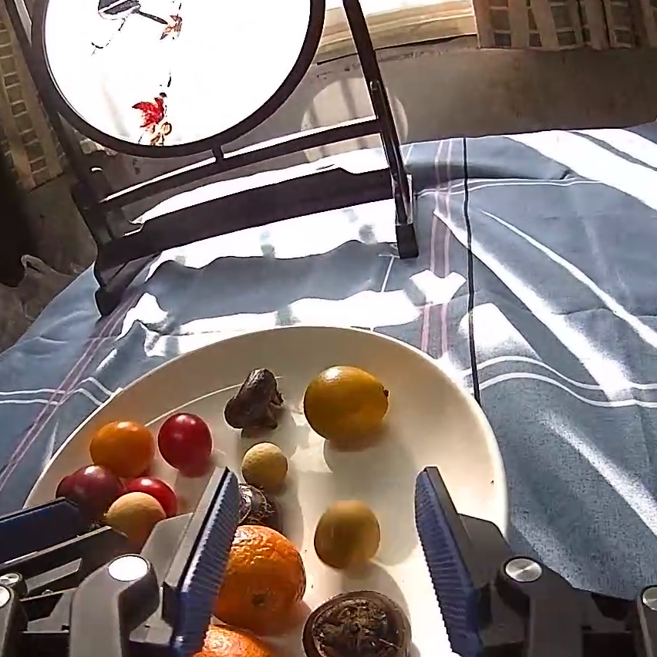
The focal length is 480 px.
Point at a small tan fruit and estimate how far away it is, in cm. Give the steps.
Position in the image: (347, 534)
Edges: (314, 536), (380, 536)
Size in pixels = 380 - 314 = 66 px
Real size ≈ 2.7 cm
Distance = focal length · real size / size in pixels = 480 · 2.7 / 66 = 19.6 cm
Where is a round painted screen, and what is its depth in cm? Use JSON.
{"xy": [180, 20], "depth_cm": 35.2}
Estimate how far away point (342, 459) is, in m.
0.23
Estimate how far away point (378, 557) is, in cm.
18.6
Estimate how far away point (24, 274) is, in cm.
113.1
